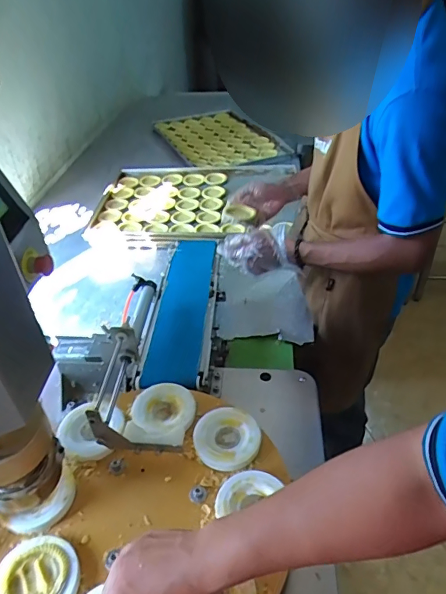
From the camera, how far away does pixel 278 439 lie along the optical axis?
0.786 meters

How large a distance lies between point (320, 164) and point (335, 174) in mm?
67

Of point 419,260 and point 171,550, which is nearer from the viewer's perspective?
point 171,550

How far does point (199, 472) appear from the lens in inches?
25.13

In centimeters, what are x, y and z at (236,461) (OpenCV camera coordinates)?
(1.9, 23.5, 64.0)

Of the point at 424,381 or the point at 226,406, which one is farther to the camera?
the point at 424,381

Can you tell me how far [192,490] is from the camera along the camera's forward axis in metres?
0.610

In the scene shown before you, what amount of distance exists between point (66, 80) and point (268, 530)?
1532 millimetres

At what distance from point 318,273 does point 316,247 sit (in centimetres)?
8.0

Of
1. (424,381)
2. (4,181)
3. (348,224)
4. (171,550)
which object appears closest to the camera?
(171,550)

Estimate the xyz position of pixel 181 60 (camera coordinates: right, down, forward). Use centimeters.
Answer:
(-24.0, -136.2, 258.6)

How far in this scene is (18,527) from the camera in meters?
0.586

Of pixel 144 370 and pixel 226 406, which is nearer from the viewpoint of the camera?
pixel 226 406

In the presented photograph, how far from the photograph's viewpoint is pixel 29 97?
1339mm

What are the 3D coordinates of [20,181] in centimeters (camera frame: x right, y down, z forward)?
(-59.7, -34.3, 132.7)

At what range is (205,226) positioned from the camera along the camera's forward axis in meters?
1.213

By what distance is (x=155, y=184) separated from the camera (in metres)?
1.406

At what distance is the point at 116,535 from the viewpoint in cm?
57.9

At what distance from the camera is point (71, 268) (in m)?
1.251

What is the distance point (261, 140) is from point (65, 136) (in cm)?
70.0

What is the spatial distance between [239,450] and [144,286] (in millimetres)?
369

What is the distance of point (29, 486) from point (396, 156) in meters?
0.716

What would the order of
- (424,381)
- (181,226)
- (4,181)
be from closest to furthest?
(4,181)
(181,226)
(424,381)
